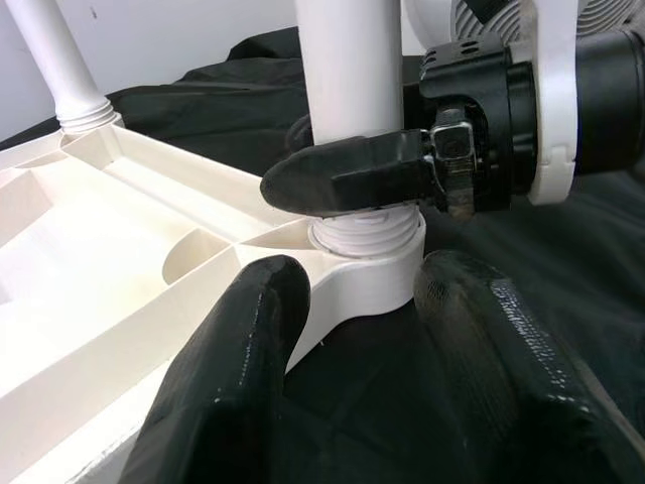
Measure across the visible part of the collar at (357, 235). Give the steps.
Actual size ≈ 4.9 cm
Endpoints: (313, 243), (420, 225)
Apparent size = √((420 - 313)² + (243 - 225)²) = 109 px
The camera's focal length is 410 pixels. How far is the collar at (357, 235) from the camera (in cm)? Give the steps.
Distance from the camera = focal length × actual size / apparent size = 410 × 4.9 / 109 = 18.4 cm
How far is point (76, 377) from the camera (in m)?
0.154
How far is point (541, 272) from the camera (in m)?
0.207
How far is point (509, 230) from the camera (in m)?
0.235
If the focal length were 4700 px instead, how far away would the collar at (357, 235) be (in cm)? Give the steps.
Distance from the camera = focal length × actual size / apparent size = 4700 × 4.9 / 109 = 211.3 cm
